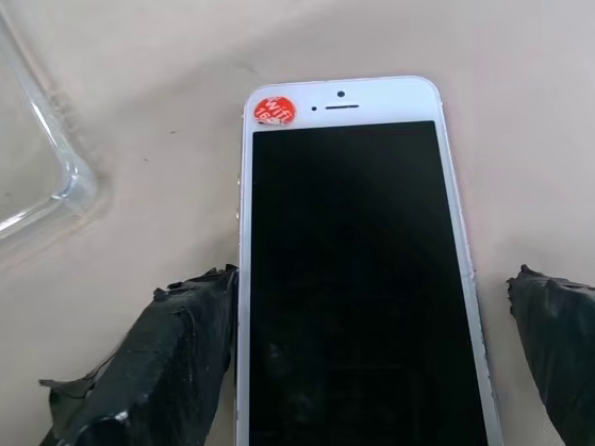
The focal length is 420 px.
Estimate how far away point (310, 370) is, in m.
0.091
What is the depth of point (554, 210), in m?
0.115
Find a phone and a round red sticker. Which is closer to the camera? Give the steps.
Phone: pixel (359, 299), depth ~ 9.7 cm
Round red sticker: pixel (276, 110), depth ~ 12.5 cm
Depths: 9.7 < 12.5
Closer to the camera: phone
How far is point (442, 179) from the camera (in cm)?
11.4
